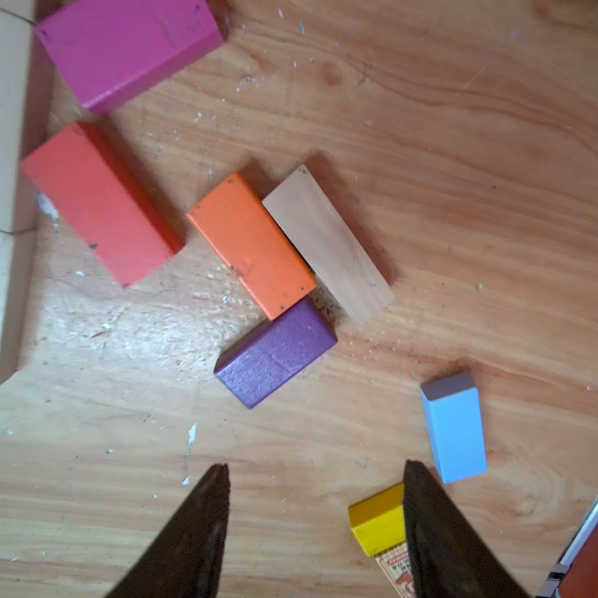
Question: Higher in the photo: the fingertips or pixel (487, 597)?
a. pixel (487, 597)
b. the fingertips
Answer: b

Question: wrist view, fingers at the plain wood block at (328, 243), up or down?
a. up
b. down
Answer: a

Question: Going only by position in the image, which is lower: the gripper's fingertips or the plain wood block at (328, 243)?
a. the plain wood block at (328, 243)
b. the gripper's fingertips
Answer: b

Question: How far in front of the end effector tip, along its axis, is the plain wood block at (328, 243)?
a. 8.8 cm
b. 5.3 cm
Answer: a

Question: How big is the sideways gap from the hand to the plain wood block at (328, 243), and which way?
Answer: 0.3 cm right

